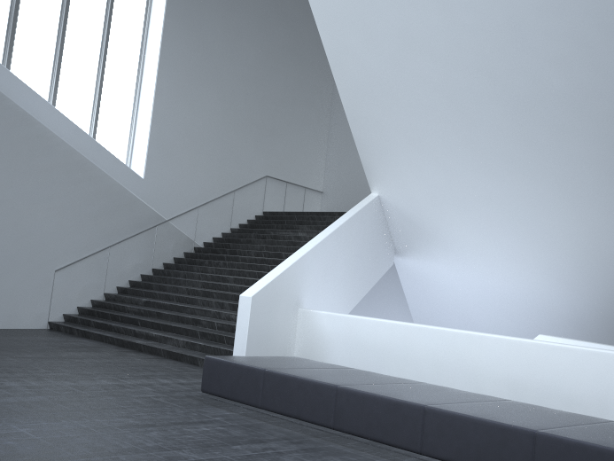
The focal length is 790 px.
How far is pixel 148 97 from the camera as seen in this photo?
20.0 metres

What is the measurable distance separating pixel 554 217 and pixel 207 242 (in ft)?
35.3

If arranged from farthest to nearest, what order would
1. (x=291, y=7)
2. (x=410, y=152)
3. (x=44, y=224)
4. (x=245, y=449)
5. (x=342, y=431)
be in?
(x=291, y=7) > (x=44, y=224) > (x=410, y=152) > (x=342, y=431) > (x=245, y=449)

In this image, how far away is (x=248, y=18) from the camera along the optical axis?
23.0m

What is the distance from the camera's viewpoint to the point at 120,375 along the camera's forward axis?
11419mm

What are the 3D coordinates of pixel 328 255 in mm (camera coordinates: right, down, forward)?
(420, 491, 15377)

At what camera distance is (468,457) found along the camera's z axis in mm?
6764

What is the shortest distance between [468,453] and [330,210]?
20.1 metres

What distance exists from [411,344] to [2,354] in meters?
6.36

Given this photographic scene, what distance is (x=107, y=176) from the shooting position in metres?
18.8

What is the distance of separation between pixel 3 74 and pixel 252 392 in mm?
10428

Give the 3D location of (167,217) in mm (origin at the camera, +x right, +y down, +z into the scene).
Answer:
(-3594, -340, 20608)

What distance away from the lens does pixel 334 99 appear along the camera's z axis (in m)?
27.2

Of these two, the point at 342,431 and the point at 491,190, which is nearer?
the point at 342,431

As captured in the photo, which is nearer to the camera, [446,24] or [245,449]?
[245,449]

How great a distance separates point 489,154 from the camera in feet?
44.7

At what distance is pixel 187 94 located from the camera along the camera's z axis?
20956 mm

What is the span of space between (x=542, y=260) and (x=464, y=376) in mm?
4392

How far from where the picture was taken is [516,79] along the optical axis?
11.7 meters

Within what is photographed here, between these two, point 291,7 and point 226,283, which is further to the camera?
point 291,7

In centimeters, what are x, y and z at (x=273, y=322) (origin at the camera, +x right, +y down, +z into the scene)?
(-56, 154, 1334)

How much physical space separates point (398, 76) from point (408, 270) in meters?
7.04

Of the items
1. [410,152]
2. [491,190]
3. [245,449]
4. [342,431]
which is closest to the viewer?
[245,449]
